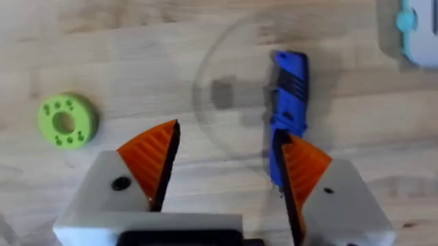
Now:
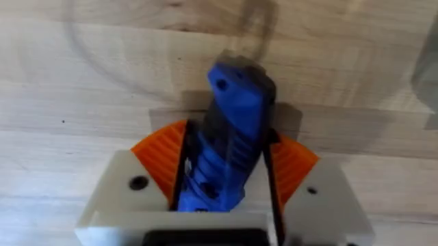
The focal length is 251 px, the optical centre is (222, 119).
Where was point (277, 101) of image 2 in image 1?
[315, 69]
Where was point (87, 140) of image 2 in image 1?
[218, 113]
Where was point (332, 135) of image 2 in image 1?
[350, 85]
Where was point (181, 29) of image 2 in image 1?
[265, 43]
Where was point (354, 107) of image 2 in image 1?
[355, 65]
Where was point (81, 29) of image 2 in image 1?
[222, 51]
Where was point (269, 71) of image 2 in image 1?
[307, 54]
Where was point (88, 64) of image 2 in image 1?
[223, 68]
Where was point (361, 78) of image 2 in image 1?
[352, 49]
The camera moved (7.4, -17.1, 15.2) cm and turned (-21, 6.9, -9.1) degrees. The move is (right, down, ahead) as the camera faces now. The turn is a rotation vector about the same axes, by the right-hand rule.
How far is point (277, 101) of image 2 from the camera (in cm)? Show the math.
Same point in image 1: (315, 69)
Lens distortion: small
Corrected for the turn = (315, 69) rotated by (21, -6.9, 9.1) degrees = (307, -19)
Disparity in y = -19 - 101 = -120 px
Pixels from centre = -19 - 119 = -138 px
Depth = (focal length · move down - pixels from centre · move ahead) / disparity = (251 · (-17.1) - (-138) · 15.2) / (-120) = (-4292.1 - (-2097.6)) / (-120) = -2194.5 / (-120) = 18.3 cm
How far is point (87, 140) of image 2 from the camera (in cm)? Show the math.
Same point in image 1: (218, 113)
Lens distortion: small
Corrected for the turn = (218, 113) rotated by (21, -6.9, 9.1) degrees = (195, 12)
Disparity in y = 12 - 140 = -128 px
Pixels from centre = 12 - 119 = -107 px
Depth = (focal length · move down - pixels from centre · move ahead) / disparity = (251 · (-17.1) - (-107) · 15.2) / (-128) = (-4292.1 - (-1626.4)) / (-128) = -2665.7 / (-128) = 20.8 cm
